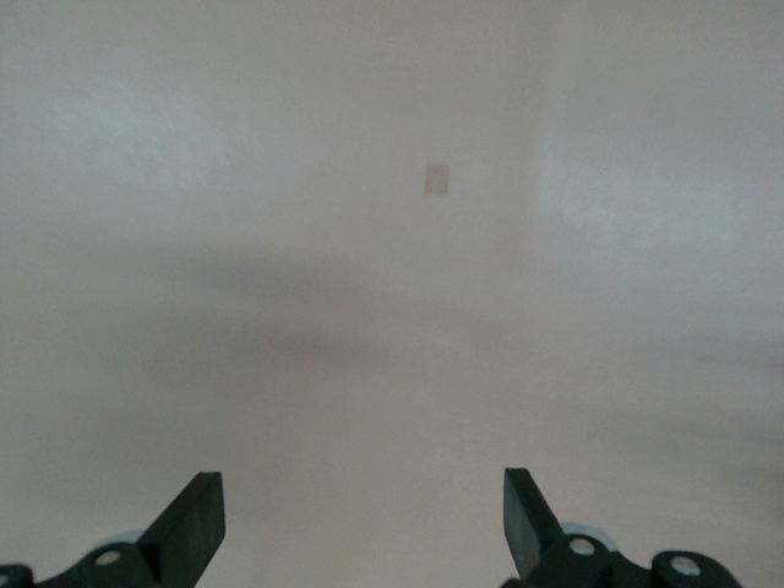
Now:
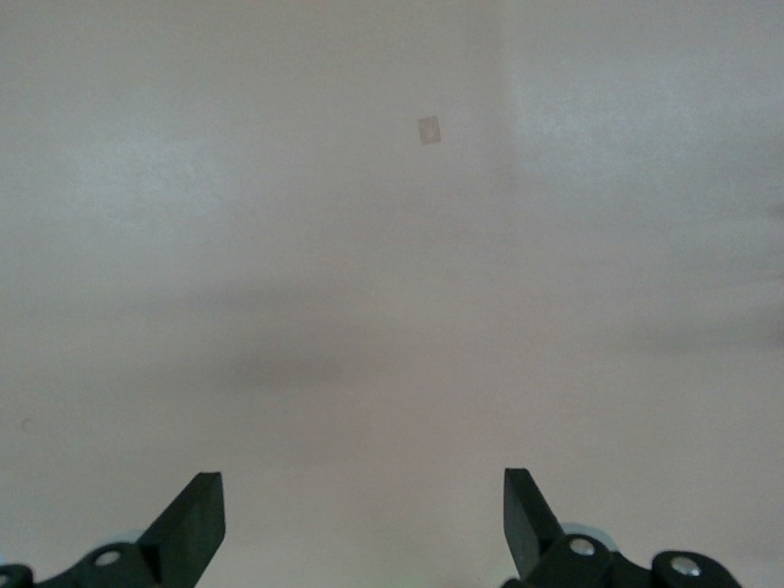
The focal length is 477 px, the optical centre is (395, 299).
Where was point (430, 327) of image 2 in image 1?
[385, 399]
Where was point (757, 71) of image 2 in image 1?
out of view
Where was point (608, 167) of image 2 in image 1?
[626, 271]
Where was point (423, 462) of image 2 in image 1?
[340, 546]
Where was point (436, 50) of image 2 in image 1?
[466, 94]
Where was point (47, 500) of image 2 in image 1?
out of view
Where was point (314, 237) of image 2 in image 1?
[278, 265]
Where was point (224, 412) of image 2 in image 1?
[130, 434]
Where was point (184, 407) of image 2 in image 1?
[85, 417]
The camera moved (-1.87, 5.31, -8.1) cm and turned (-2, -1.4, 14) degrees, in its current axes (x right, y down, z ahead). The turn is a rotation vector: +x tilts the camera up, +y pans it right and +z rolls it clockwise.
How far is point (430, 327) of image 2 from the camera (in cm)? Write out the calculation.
In image 1: (385, 399)
Lens distortion: small
Corrected for the turn = (385, 399) rotated by (2, 1.4, -14) degrees = (419, 380)
Disparity in y = 380 - 327 = 53 px
Pixels from centre = 380 - 299 = 81 px
Depth = (focal length * move down - pixels from centre * move ahead) / disparity = (477 * 5.31 - 81 * (-8.1)) / 53 = (2532.87 - (-656.1)) / 53 = 3188.97 / 53 = 60.2 cm
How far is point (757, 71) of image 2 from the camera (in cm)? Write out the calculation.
In image 1: out of view, so can't triangulate
Estimated depth: about 51.9 cm
